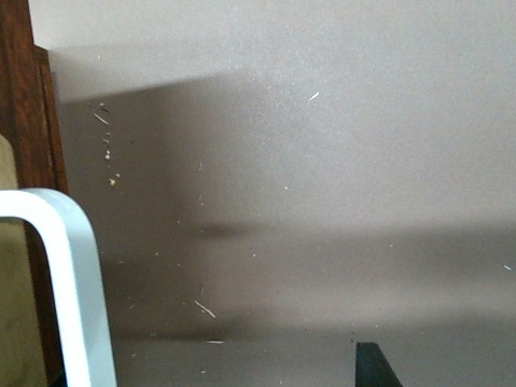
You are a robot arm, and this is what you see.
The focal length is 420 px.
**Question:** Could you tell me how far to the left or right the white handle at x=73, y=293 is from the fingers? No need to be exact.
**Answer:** 4 centimeters left.

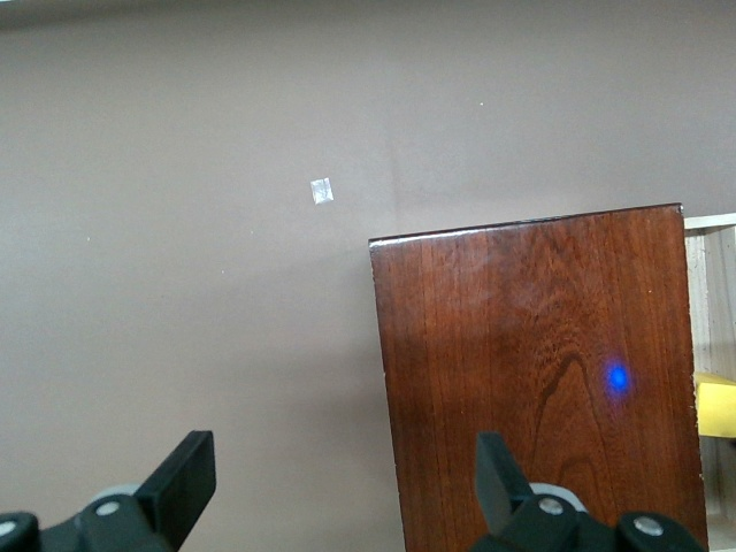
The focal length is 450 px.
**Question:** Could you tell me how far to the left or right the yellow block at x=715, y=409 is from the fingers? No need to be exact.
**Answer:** 33 centimeters right.

